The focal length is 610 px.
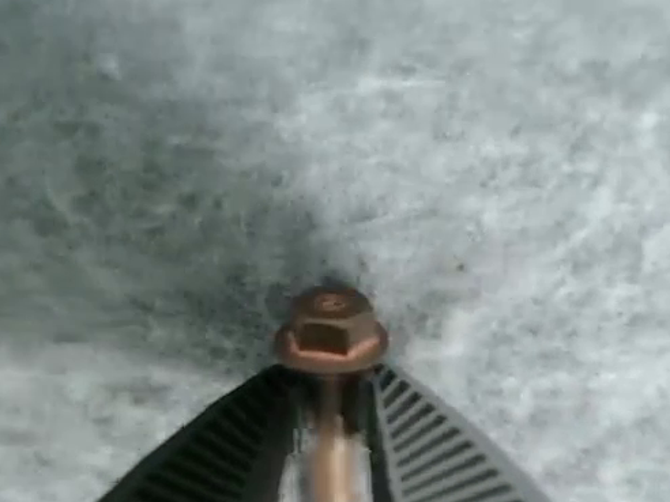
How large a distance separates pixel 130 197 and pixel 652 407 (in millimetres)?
101

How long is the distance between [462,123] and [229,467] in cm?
6.5

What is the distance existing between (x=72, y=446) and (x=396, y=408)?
0.215ft

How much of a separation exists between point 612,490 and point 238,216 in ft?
0.301

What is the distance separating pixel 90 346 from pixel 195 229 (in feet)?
0.102

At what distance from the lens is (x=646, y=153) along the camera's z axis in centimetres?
9.7

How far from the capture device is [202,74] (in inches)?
3.71

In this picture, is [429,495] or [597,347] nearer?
[429,495]

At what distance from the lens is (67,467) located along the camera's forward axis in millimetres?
122

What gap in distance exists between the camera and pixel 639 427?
11.6cm

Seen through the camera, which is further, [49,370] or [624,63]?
[49,370]

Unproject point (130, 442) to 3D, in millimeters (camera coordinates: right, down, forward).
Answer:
(-40, 38, 120)

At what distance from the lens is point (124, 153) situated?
3.89 inches

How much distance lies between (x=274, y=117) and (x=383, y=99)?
17 millimetres

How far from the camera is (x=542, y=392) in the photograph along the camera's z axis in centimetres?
11.4

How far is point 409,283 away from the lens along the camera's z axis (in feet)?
0.348

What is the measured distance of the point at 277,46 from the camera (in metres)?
0.093

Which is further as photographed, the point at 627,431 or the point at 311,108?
the point at 627,431

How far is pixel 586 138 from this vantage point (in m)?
0.096

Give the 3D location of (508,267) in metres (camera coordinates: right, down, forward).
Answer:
(0.030, 0.003, 0.105)

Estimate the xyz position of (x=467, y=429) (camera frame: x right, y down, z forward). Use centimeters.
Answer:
(2.1, 2.8, 9.7)
